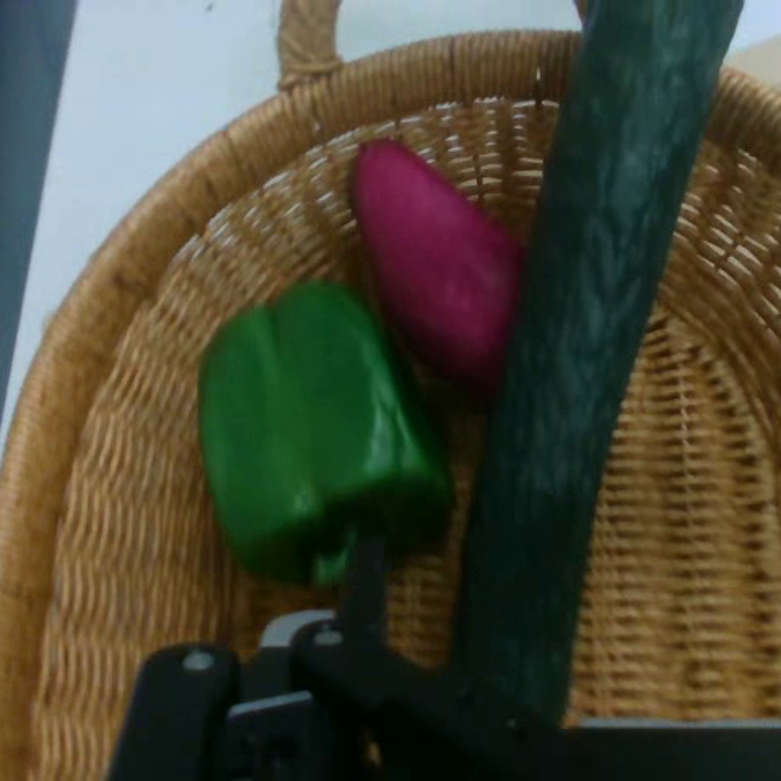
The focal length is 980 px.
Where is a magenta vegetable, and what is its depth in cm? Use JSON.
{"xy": [436, 262], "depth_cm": 28.8}
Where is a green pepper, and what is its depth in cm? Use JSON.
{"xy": [314, 427], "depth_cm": 27.1}
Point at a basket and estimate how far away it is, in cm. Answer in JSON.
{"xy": [96, 490], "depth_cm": 29.1}
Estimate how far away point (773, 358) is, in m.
0.300
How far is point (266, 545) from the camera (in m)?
0.270
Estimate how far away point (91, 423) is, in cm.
29.4
